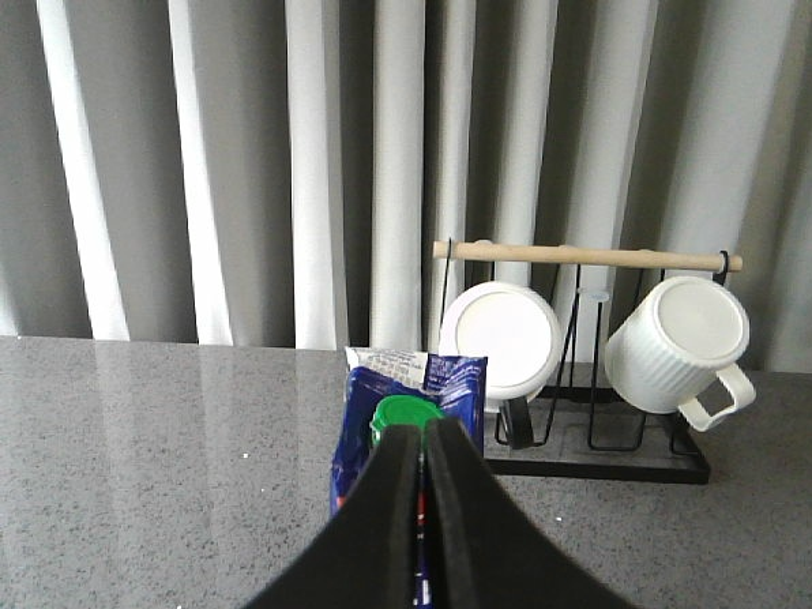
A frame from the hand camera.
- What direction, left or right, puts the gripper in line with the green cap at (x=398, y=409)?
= left
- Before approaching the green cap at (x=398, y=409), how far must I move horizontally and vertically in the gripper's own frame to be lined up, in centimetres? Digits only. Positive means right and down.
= [-1.2, 6.1]
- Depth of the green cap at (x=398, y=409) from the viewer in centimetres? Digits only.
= 26.3
